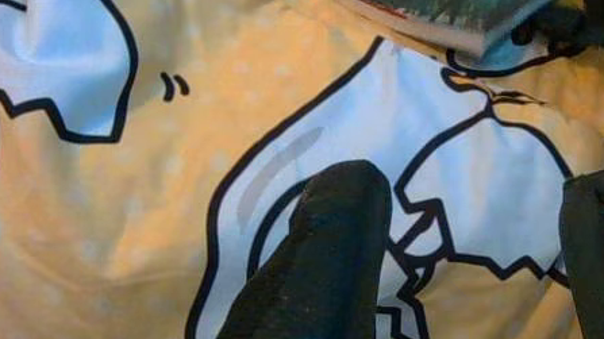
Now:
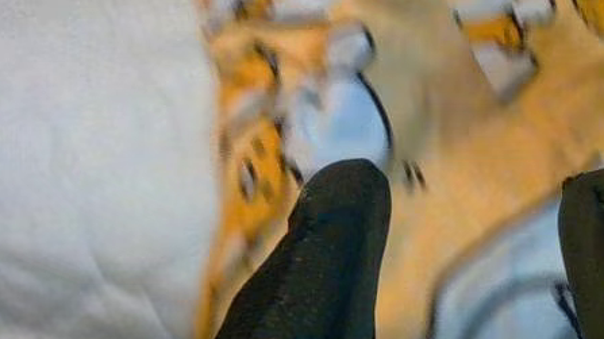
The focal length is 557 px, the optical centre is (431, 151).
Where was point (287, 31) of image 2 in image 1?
out of view
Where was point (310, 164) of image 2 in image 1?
[23, 87]
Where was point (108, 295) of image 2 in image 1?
out of view
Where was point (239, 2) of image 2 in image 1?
out of view
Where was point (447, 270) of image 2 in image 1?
[225, 182]
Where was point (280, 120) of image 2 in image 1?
out of view
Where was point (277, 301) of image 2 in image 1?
on the gripper
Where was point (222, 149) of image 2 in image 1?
out of view
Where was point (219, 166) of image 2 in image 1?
out of view
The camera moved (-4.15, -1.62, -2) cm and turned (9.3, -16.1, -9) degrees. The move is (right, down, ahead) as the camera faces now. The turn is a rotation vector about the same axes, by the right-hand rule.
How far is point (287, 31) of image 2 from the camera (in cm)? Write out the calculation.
Same point in image 1: out of view, so can't triangulate
Depth by eye ≈ 50.4 cm
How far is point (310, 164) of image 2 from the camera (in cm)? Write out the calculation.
Same point in image 1: (23, 87)
Lens distortion: small
Without the rotation = (23, 87) rotated by (-9.3, 16.1, 9) degrees = (235, 138)
Shift in x = 235 - 310 = -75 px
Pixels from centre = 235 - 431 = -196 px
Depth = (focal length · move right - pixels from centre · move ahead) / shift = (557 · (-4.15) - (-196) · (-2)) / (-75) = (-2311.55 - 392) / (-75) = -2703.55 / (-75) = 36.0 cm
